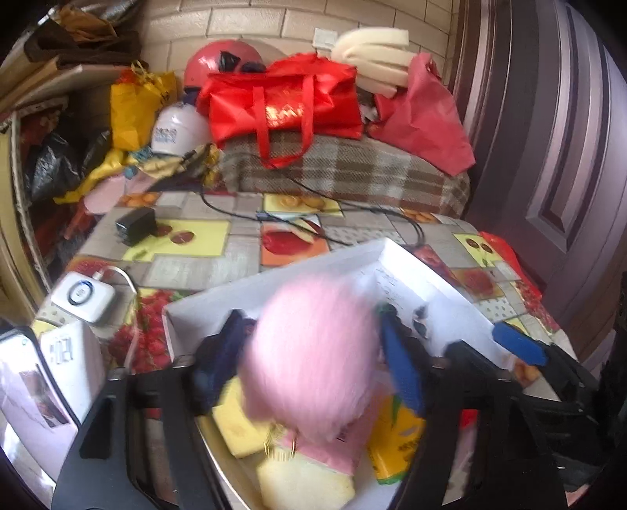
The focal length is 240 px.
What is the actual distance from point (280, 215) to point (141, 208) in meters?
0.24

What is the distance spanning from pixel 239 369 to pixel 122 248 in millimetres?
321

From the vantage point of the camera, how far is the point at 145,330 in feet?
0.65

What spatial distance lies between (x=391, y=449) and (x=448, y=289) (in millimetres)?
215

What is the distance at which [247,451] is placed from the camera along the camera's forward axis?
0.375 feet

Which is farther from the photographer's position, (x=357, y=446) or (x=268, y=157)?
(x=268, y=157)

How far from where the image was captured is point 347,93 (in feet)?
1.59

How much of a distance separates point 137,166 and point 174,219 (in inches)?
14.06

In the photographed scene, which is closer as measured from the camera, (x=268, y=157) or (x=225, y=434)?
(x=225, y=434)

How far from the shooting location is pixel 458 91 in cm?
58.1

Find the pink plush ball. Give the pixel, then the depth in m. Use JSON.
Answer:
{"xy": [309, 353], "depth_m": 0.085}

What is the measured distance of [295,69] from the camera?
44.6 cm

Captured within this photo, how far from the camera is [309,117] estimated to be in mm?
455

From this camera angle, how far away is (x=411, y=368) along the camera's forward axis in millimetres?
74

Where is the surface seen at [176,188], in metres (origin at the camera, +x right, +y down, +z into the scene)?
(-0.327, -0.169, 0.514)

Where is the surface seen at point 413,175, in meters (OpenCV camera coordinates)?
(0.275, -0.218, 0.573)

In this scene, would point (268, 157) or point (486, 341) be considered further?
point (268, 157)

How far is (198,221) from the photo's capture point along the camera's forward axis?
1.211ft
